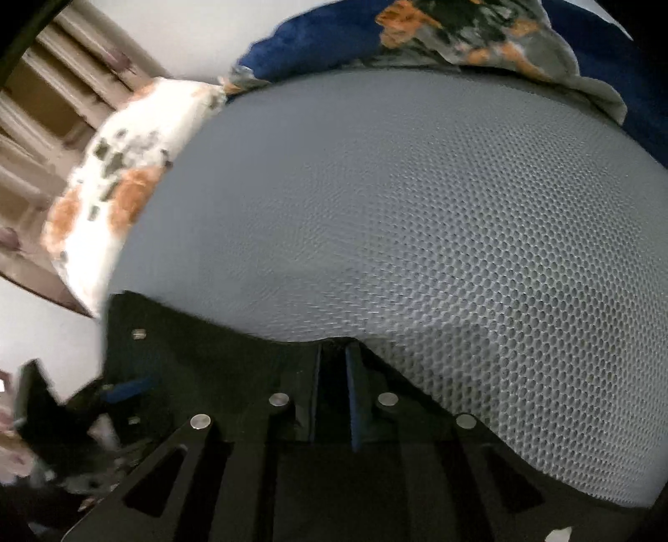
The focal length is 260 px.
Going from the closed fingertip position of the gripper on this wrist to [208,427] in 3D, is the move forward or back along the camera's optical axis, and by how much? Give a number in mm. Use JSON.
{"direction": "back", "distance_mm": 62}

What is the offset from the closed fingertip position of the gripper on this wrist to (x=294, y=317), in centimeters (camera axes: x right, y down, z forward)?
(-2.7, -1.6, 3.8)

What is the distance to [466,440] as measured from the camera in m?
0.060

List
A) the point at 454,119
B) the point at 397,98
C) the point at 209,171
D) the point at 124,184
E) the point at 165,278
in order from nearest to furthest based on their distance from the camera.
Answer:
the point at 454,119 → the point at 397,98 → the point at 165,278 → the point at 209,171 → the point at 124,184

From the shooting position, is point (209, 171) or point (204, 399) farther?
point (209, 171)

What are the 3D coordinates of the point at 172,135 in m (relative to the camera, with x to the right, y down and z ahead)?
(-0.347, -0.326, 0.409)

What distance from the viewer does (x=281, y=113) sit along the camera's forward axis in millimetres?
287

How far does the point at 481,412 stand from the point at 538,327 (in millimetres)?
54

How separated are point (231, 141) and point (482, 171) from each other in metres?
0.337

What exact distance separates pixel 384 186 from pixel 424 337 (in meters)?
0.109

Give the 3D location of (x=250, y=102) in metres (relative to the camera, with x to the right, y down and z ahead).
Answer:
(-0.149, -0.330, 0.362)

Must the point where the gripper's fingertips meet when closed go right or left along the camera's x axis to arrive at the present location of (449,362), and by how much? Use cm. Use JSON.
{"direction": "right", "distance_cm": 5.9}

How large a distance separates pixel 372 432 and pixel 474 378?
7.4 cm

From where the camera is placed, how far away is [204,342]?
167 mm

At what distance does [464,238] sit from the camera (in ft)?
0.455

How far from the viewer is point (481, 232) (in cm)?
13.5

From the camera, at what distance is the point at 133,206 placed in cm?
41.1

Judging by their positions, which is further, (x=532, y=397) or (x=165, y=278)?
(x=165, y=278)

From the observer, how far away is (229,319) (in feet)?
0.630

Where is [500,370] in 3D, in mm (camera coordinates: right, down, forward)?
(85, 43, 107)

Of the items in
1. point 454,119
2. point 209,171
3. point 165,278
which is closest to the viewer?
point 454,119

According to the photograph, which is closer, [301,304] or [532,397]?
[532,397]

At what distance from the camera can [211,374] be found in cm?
15.0

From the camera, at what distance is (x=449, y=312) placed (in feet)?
0.423

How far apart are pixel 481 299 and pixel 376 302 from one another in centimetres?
6.1

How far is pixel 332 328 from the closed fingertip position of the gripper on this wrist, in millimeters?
27

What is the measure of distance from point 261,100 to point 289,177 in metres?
0.261
